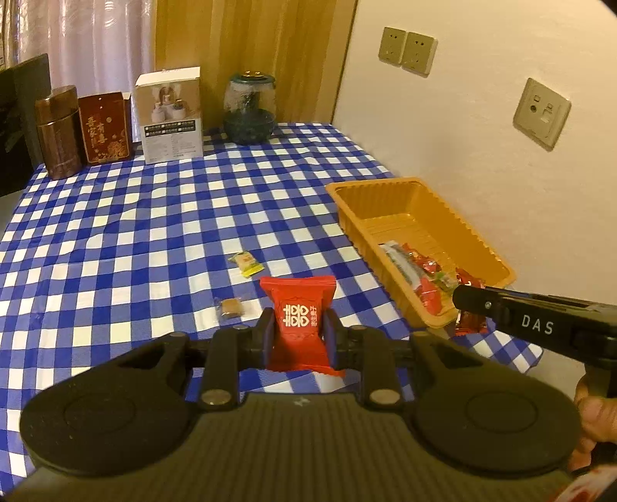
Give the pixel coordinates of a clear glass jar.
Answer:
(250, 110)

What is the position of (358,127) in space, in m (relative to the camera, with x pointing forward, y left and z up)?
(0.725, -0.158, 0.317)

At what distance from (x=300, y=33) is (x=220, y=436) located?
79.5 centimetres

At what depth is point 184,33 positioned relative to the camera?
484mm

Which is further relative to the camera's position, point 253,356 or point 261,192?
point 261,192

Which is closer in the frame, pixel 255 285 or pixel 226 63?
pixel 255 285

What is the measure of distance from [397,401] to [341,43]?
0.84 meters

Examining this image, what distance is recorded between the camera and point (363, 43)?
609 mm

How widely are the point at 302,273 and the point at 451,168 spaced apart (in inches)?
14.14

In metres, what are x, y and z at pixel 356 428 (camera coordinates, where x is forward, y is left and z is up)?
(0.051, -0.012, -0.038)

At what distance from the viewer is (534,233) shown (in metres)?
0.35

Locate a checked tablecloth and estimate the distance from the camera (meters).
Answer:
(154,232), 0.409 meters

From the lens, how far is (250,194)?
50.9 centimetres

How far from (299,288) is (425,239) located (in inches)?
15.50

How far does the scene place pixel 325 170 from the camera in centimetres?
60.6

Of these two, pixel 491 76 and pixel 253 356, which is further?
pixel 491 76

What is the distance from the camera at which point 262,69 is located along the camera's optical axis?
631 millimetres

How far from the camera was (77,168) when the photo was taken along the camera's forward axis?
48.9 cm

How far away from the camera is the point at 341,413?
56 millimetres
